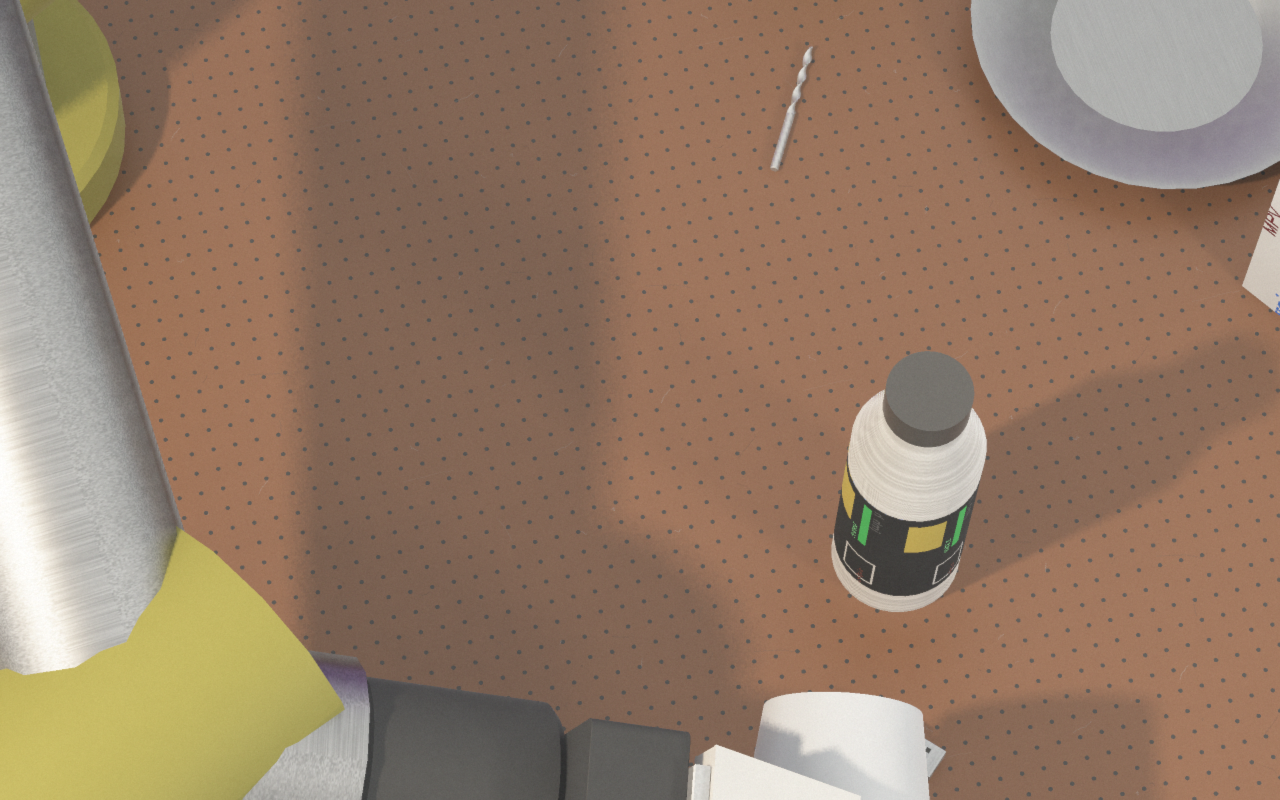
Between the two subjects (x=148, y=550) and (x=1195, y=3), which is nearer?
(x=148, y=550)

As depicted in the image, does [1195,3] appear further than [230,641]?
Yes

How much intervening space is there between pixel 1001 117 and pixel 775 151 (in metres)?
0.09

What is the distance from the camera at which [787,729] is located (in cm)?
134.7

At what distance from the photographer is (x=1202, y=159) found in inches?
61.32

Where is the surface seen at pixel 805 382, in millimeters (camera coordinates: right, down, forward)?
(62, -7, 1526)

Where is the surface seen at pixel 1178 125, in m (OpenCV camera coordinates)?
(0.208, -0.106, 1.574)

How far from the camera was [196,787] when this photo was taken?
4.104ft

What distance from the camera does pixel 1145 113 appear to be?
1.58 meters

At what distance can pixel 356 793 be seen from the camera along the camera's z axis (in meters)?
1.27

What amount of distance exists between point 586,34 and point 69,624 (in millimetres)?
428

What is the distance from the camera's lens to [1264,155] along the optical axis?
1.55 meters

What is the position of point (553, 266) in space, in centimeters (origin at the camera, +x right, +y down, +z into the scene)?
(-3.3, -5.1, 154.4)

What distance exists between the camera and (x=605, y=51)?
5.203ft

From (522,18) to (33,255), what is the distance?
381 millimetres

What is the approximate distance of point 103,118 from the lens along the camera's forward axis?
152.6cm

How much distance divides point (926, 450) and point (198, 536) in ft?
0.93

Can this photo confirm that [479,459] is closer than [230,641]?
No

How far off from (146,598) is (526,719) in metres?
0.13

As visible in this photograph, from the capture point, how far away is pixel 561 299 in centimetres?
153.8

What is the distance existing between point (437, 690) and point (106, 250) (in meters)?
0.31
